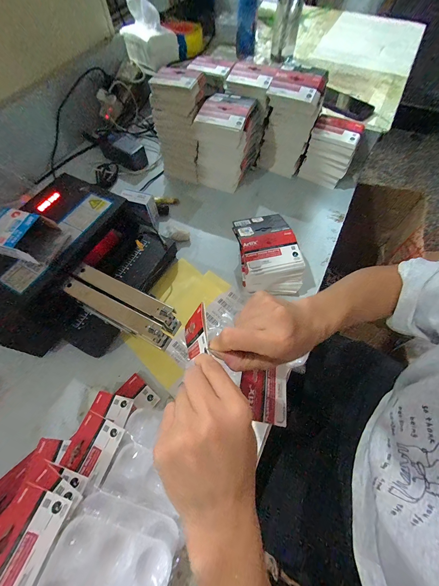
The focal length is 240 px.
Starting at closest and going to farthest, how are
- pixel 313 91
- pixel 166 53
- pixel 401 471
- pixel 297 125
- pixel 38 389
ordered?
pixel 401 471 → pixel 38 389 → pixel 313 91 → pixel 297 125 → pixel 166 53

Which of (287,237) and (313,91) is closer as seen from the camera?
(287,237)

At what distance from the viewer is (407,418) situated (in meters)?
0.257

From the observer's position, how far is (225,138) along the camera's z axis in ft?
1.645

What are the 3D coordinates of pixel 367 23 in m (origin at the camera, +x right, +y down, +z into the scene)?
(0.524, -0.954, 0.844)

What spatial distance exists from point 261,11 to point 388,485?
140.1 centimetres

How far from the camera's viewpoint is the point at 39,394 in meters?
0.416

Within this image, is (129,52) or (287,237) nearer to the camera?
(287,237)

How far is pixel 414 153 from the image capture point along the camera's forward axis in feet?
2.219

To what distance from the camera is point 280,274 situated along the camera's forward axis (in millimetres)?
438

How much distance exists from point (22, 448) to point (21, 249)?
31.1 cm

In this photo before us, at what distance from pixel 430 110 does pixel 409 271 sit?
0.523 metres

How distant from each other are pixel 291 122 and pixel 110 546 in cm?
76.9

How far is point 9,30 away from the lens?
506 millimetres

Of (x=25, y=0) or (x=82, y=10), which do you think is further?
(x=82, y=10)

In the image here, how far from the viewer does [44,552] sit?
246mm

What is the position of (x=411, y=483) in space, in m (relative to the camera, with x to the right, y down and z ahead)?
(0.192, 0.190, 0.237)

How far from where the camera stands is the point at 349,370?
15.33 inches

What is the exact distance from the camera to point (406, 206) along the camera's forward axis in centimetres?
84.5

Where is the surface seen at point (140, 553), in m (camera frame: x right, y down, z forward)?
(-0.085, 0.278, 0.253)

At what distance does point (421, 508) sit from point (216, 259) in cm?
45.2

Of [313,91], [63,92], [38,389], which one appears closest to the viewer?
[38,389]

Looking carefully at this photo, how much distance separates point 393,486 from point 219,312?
323 mm
